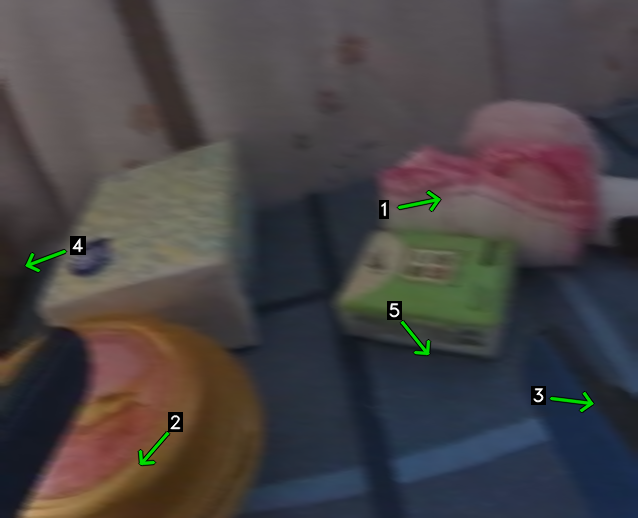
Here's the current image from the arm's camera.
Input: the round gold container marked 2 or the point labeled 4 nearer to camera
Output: The round gold container marked 2.
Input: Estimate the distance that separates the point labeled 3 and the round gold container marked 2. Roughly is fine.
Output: 11 cm.
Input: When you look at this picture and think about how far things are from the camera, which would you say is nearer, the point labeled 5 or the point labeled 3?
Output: The point labeled 3.
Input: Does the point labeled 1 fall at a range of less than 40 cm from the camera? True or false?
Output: True.
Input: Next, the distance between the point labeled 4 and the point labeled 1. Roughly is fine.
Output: 28 cm.
